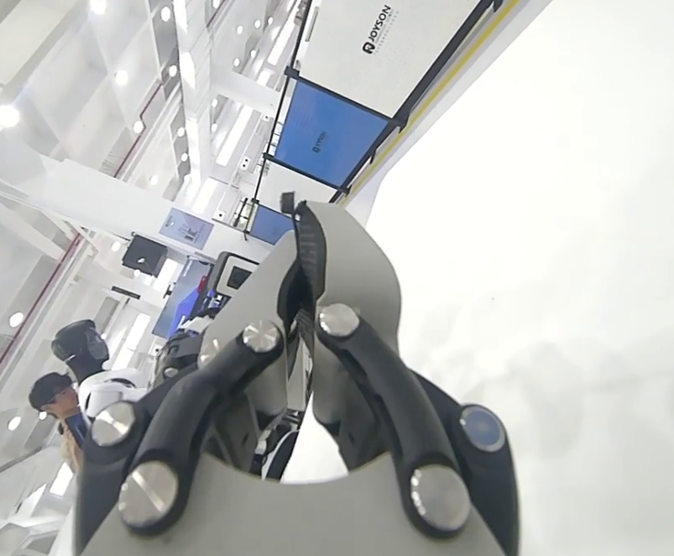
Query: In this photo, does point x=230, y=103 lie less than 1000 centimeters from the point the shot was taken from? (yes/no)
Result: Yes.
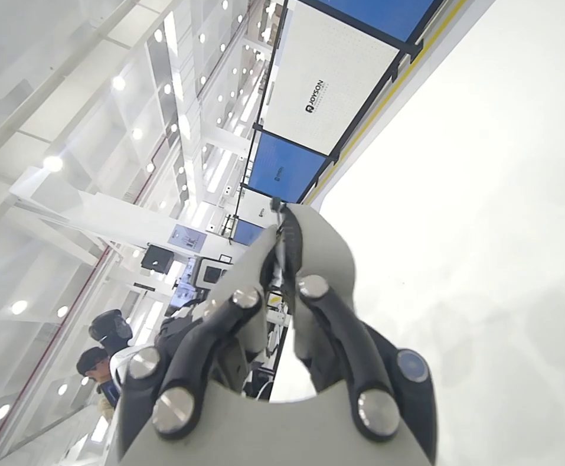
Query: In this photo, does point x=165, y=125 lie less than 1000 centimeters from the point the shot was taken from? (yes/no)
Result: Yes.
